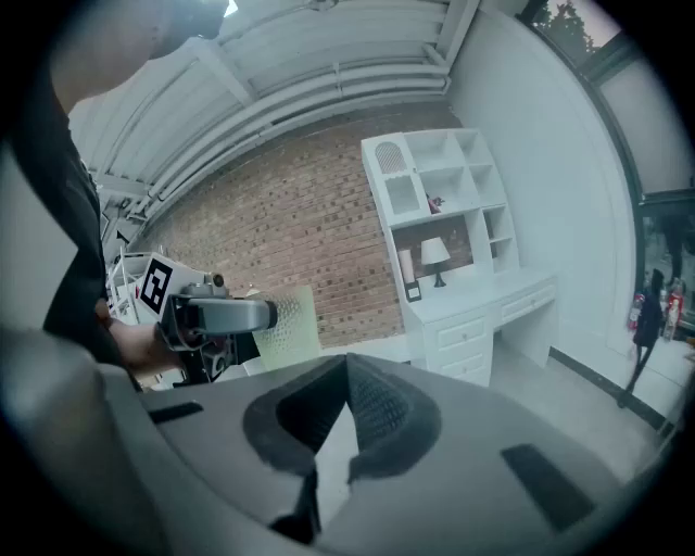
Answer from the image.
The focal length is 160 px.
What is the depth value of the spot at pixel (x=453, y=165)?
Answer: Roughly 2.9 ft.
distance camera the spot at pixel (x=278, y=212)
Answer: It's 4.4 ft away.
How distant is the spot at pixel (x=472, y=268) from the spot at pixel (x=223, y=154)?
Answer: Estimated: 8.5 ft.
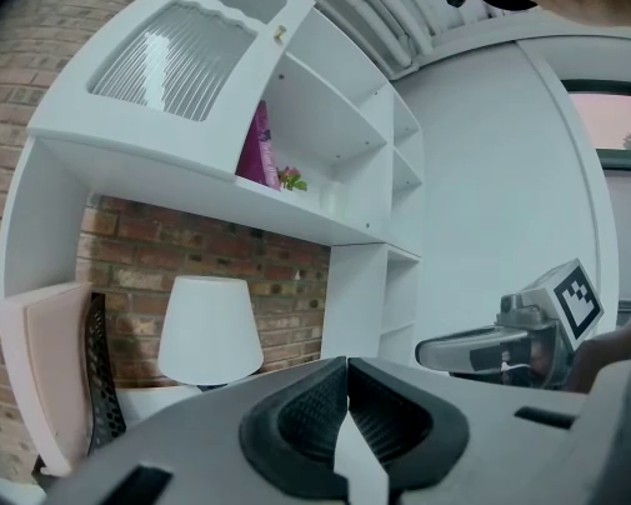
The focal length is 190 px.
What is the depth value of the spot at pixel (x=362, y=235)?
Answer: Roughly 1.5 ft.
distance camera the spot at pixel (x=308, y=98)
Answer: It's 1.3 ft away.
How distant is the spot at pixel (x=260, y=139) from the spot at pixel (x=181, y=231)?
Answer: Estimated: 1.0 ft.
